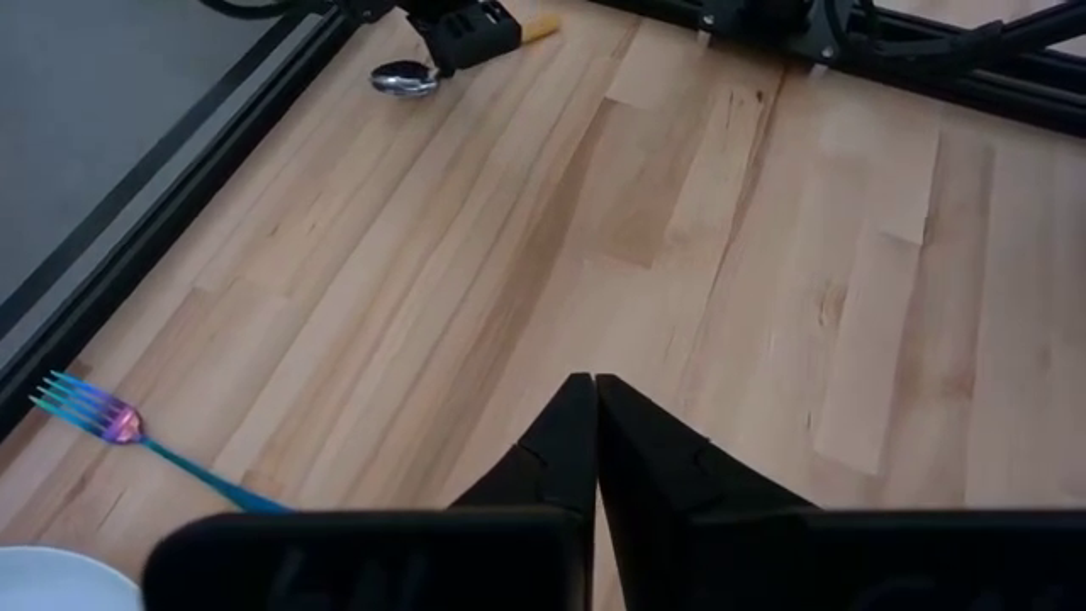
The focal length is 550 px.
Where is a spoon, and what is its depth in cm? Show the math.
Location: (401, 78)
Edges: (370, 78), (438, 78)
Span in the image = 438 - 370 = 68 px
Physical span ≈ 5.8 cm
Depth = focal length * physical span / span in the image = 550 * 5.8 / 68 = 46.9 cm
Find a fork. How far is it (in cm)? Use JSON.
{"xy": [85, 406], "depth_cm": 35.1}
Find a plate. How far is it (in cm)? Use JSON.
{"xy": [58, 579], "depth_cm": 29.7}
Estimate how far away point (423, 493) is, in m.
0.338
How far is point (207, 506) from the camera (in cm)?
33.4
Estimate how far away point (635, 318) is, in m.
0.390
